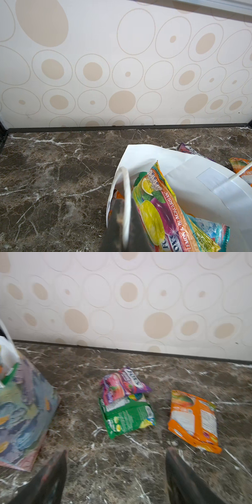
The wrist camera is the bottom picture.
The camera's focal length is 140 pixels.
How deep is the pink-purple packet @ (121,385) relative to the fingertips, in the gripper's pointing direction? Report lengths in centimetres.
32.4
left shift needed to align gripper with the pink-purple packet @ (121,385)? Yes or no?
no
